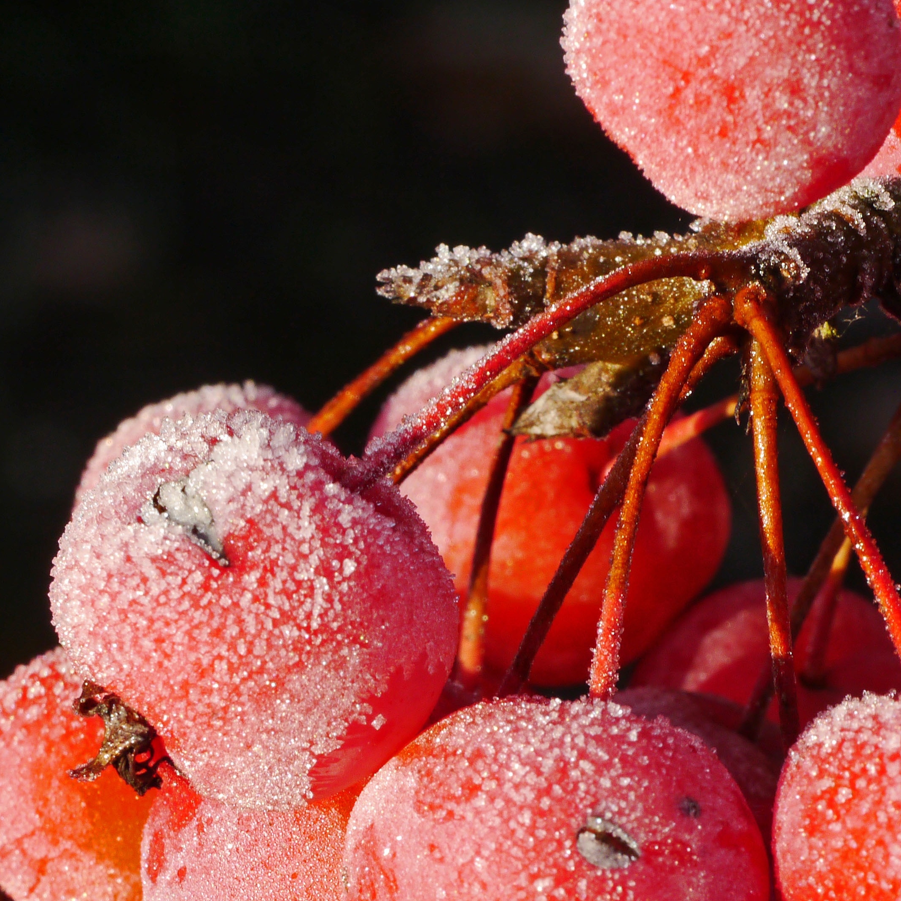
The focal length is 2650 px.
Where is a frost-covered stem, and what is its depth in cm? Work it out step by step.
Position in the image: (637, 488)
Endpoints: (590, 693), (711, 299)
Size in the image = sqrt((711 - 590)^2 + (693 - 299)^2) = 412 px
Actual size ≈ 2.3 cm
Distance = focal length * actual size / size in the image = 2650 * 2.3 / 412 = 14.8 cm
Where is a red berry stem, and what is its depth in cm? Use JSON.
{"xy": [840, 494], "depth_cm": 14.2}
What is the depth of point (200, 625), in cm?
13.9
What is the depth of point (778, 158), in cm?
14.8
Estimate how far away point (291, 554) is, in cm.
13.8
